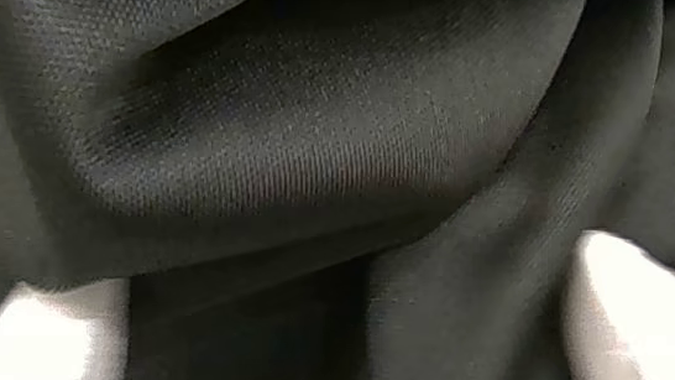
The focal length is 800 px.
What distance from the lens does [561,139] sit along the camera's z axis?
85mm

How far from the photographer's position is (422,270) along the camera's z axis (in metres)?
0.08

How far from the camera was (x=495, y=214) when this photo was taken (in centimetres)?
8.2

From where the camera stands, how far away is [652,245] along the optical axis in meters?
0.09

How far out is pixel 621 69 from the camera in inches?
3.39

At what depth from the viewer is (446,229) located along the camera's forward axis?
8.2 centimetres

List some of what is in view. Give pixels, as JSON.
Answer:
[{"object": "black clothes", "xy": [346, 151]}]
